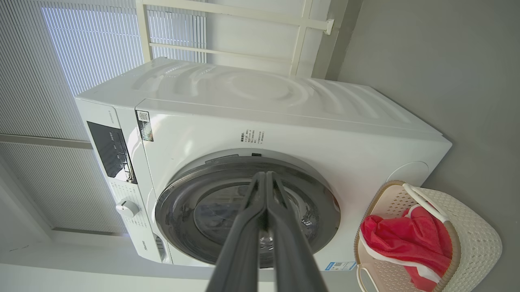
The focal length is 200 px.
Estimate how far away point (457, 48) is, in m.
0.478
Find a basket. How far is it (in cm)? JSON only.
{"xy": [475, 239], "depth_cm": 30.9}
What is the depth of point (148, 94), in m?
0.453
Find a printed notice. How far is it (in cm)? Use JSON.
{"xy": [252, 136], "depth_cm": 42.0}
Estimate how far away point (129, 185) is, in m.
0.527
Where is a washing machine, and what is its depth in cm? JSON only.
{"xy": [196, 125], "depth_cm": 41.1}
